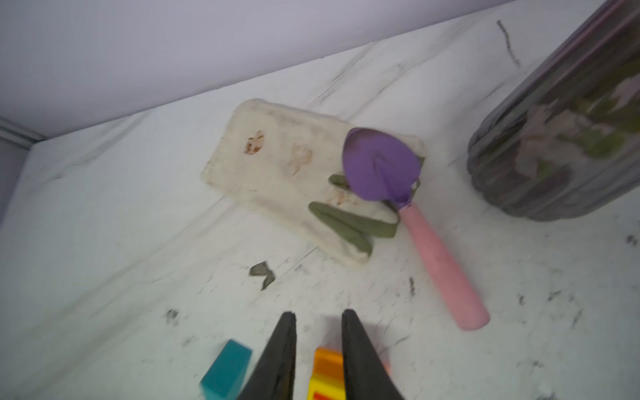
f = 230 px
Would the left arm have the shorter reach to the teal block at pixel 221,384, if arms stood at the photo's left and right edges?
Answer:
Yes
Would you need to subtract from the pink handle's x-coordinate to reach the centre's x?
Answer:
Yes
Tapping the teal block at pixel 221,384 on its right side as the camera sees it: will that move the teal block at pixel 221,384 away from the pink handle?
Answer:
Yes
